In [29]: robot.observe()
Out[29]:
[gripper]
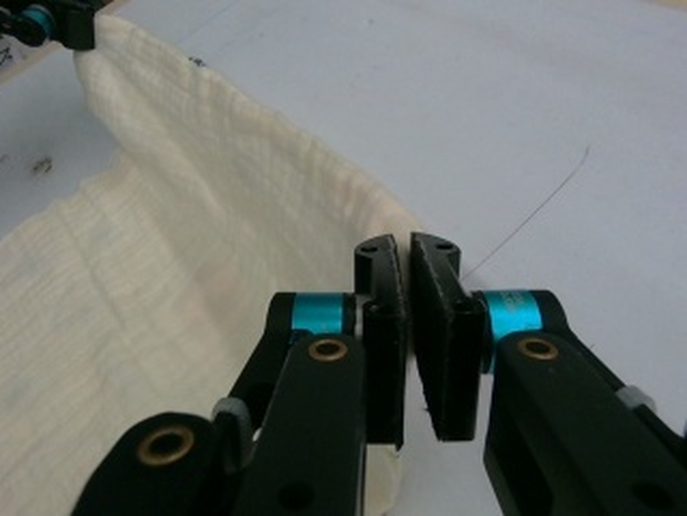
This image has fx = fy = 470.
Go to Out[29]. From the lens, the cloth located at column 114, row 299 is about 25.1 centimetres away.
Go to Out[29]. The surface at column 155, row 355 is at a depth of 22.4 centimetres.
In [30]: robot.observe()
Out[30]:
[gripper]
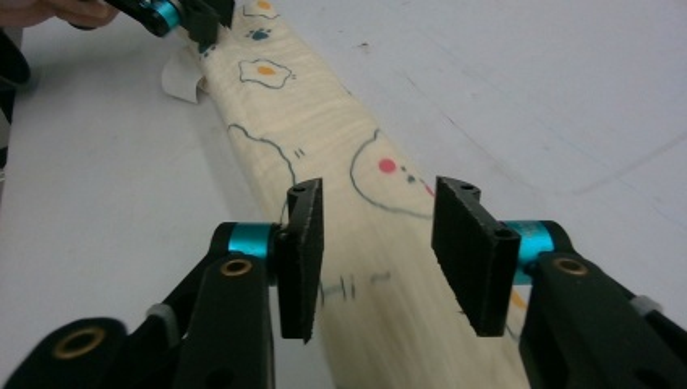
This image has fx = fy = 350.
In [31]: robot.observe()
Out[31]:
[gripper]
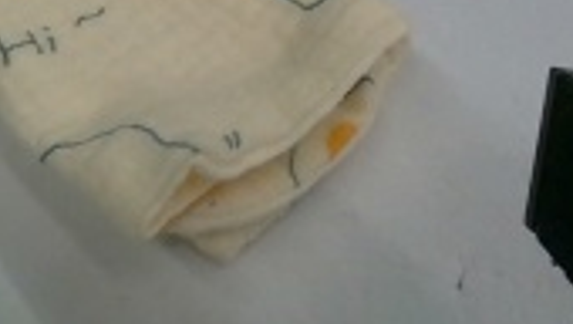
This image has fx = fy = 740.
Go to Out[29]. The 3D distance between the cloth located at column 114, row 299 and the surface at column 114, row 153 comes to 12.8 centimetres.
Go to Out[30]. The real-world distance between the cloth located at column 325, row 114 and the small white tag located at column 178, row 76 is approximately 13.2 centimetres.
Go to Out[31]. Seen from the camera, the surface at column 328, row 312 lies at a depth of 14.3 centimetres.
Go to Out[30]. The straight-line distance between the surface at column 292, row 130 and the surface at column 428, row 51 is 11.5 centimetres.
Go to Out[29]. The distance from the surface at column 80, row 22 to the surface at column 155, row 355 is 18.7 centimetres.
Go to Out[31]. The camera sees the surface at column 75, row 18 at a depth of 15.5 centimetres.
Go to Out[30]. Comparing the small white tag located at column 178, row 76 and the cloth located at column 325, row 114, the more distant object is the small white tag.
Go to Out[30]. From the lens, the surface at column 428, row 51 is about 23.3 centimetres away.
